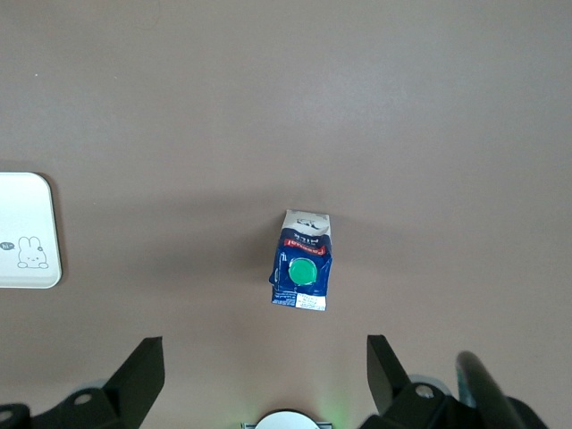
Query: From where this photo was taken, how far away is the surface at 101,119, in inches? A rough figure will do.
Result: 23 in.
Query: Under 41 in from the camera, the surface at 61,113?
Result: yes
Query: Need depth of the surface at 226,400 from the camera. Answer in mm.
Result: Somewhere near 703 mm.
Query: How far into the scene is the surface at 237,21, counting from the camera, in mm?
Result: Approximately 546 mm.
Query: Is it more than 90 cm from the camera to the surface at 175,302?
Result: no
